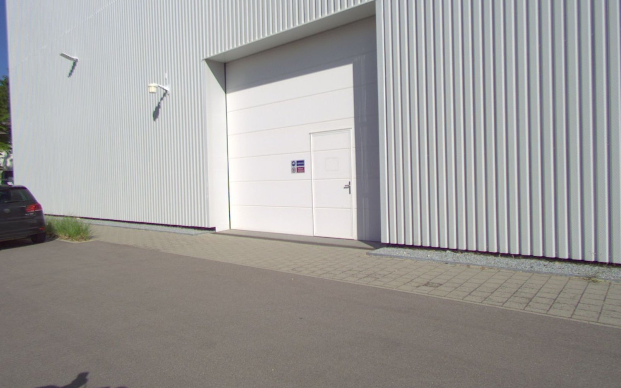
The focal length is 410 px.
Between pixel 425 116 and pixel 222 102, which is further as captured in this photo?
pixel 222 102

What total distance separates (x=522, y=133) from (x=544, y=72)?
83 centimetres

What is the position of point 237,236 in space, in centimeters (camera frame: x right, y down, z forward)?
(-178, 100, 999)

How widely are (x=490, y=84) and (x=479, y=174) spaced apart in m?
1.30

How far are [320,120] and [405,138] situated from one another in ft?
8.19

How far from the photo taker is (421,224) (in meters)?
6.92

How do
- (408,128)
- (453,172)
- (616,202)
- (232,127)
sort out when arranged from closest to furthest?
(616,202) → (453,172) → (408,128) → (232,127)

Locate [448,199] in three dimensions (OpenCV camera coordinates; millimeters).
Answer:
(2200, 85, 6658)

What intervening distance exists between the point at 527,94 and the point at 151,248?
746cm

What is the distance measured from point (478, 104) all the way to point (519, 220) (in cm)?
176

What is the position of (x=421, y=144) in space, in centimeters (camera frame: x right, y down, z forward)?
(183, -81, 689)

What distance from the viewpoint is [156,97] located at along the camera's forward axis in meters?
11.9

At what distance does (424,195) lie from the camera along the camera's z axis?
22.6 feet

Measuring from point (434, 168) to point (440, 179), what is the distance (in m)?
0.19

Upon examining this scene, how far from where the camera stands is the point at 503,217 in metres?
6.11

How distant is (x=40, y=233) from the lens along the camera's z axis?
32.7 feet

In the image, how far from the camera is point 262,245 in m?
8.56

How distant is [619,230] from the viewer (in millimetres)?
5328

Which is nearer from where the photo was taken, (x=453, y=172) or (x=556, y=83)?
(x=556, y=83)

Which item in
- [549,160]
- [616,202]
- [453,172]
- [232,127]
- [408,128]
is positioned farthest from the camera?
[232,127]

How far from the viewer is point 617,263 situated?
213 inches

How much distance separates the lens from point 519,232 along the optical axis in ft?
19.6
